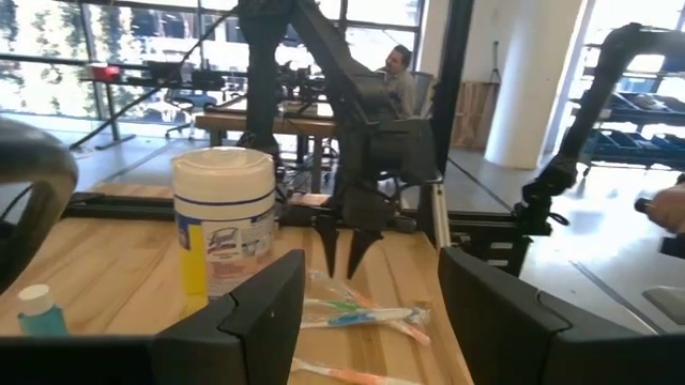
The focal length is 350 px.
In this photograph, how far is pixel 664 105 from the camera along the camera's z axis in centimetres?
404.4

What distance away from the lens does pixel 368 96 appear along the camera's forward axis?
44.5 centimetres

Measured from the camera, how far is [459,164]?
4410 millimetres

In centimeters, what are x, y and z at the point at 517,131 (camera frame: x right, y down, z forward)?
(203.4, -76.5, 406.1)

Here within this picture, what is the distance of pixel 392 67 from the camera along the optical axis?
2866mm

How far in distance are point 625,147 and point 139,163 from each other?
5.531m

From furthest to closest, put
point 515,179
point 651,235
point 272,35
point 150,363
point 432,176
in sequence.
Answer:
point 515,179 > point 651,235 > point 272,35 > point 432,176 > point 150,363

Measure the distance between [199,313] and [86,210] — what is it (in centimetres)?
78.5

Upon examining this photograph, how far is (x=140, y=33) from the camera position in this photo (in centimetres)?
413.3

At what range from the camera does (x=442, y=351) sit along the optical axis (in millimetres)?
420

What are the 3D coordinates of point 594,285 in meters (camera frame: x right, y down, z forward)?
(1.575, 0.562, 2.162)

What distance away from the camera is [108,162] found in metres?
3.576

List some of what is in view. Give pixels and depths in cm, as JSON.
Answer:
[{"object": "person", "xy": [401, 70], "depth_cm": 286.2}]

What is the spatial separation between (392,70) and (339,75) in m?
2.610

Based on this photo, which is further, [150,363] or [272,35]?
[272,35]

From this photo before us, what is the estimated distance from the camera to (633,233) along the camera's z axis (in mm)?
2958

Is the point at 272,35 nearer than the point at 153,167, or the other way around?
the point at 272,35

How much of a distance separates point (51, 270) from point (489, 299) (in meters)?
0.646
